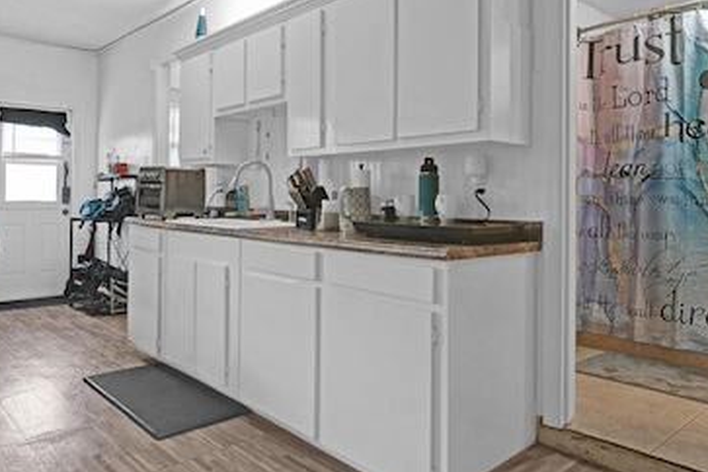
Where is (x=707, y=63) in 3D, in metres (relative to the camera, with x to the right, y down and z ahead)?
(1.87, -0.94, 3.21)

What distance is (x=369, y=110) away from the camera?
276cm

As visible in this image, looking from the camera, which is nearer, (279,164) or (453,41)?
(453,41)

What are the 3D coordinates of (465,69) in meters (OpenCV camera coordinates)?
(0.45, -0.70, 2.37)

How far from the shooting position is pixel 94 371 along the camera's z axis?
11.7 feet

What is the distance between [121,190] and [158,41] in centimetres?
147

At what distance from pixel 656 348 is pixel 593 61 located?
5.74 ft

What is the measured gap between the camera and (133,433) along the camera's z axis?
2.70 metres

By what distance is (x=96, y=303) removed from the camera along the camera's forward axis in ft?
17.4

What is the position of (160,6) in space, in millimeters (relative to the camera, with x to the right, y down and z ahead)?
(-1762, -2089, 4833)

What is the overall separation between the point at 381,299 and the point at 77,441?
5.28ft

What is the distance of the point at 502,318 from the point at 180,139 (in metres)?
2.87

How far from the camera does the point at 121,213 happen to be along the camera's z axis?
5.10 m

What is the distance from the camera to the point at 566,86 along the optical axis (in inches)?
94.5

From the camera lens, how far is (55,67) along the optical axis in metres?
5.93

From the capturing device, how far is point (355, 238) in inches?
99.2

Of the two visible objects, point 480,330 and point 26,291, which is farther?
point 26,291

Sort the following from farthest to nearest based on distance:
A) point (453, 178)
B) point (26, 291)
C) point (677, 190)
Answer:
point (26, 291) > point (677, 190) > point (453, 178)

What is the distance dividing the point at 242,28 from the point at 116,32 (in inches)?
111

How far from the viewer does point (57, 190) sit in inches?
241

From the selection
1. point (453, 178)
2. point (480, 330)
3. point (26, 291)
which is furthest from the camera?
point (26, 291)

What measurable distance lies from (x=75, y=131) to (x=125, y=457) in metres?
4.80

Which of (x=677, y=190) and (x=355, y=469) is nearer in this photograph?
(x=355, y=469)
